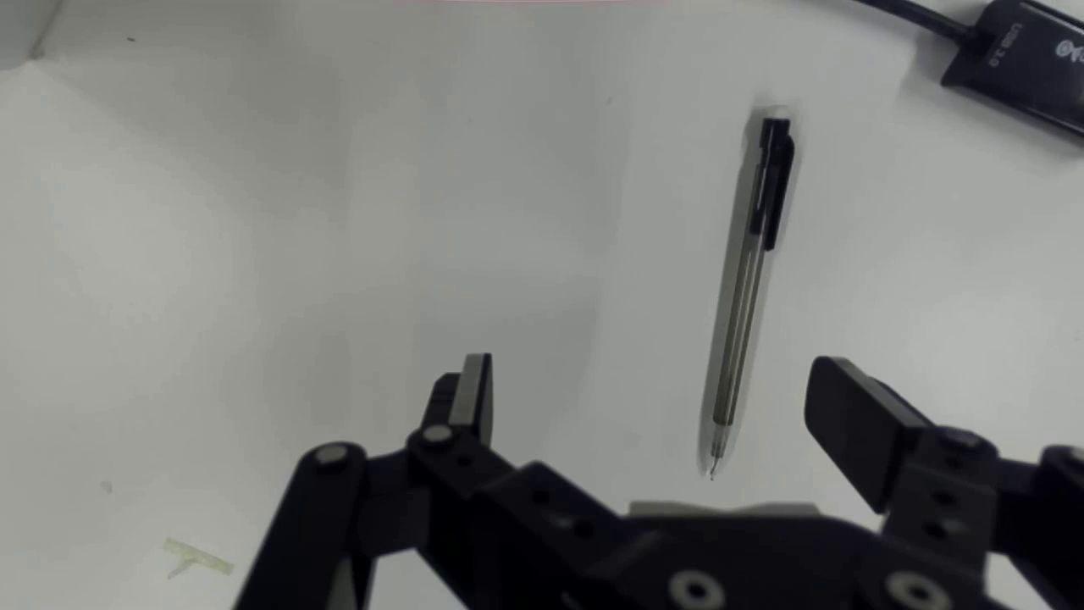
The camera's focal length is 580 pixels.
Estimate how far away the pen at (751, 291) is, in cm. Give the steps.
True size ≈ 13.3 cm
Endpoints: (724, 451), (781, 118)
Size in pixels = √((781 − 724)² + (451 − 118)²) = 338 px
Depth = focal length × true size ÷ size in pixels = 580 × 13.3 ÷ 338 = 22.8 cm
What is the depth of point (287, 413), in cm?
26.1
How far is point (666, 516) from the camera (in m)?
0.09
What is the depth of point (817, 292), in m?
0.22
